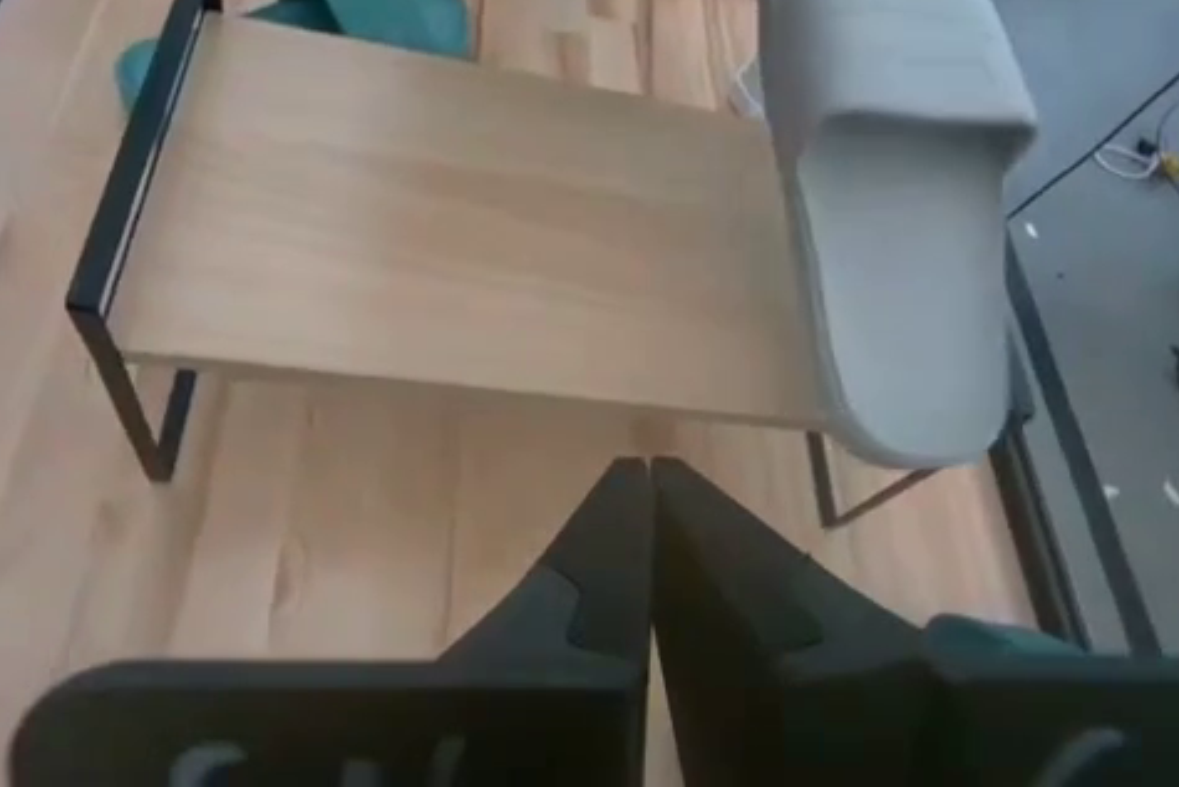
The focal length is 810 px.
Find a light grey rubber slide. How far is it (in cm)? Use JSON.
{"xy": [897, 103], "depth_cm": 31.4}
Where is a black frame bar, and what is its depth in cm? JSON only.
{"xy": [98, 274], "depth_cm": 28.4}
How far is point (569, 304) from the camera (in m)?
0.376
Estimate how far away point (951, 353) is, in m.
0.319
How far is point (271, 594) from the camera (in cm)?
41.2
